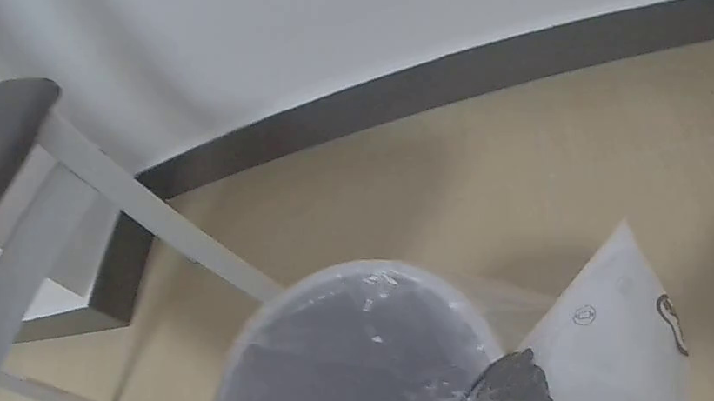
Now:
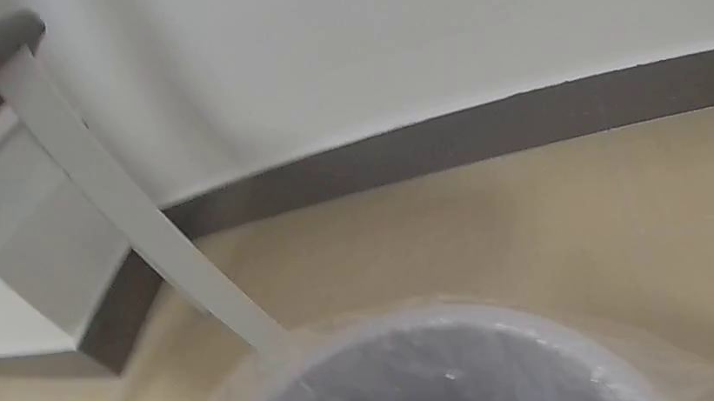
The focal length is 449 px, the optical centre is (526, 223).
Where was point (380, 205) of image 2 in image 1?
[335, 157]
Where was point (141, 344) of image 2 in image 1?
[142, 294]
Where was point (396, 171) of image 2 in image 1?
[347, 126]
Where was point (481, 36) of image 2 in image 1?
[409, 9]
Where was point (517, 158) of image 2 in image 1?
[452, 110]
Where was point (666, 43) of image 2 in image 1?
[579, 6]
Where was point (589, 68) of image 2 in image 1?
[509, 30]
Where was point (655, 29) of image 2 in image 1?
out of view
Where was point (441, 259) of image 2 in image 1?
[387, 204]
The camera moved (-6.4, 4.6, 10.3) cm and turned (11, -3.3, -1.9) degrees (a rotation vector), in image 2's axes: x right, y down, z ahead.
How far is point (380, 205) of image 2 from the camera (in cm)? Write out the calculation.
In image 1: (335, 157)
Lens distortion: too large to triangulate
Depth by eye ≈ 66.1 cm
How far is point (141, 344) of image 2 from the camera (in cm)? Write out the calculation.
In image 1: (142, 294)
Lens distortion: too large to triangulate
Depth by eye ≈ 58.1 cm
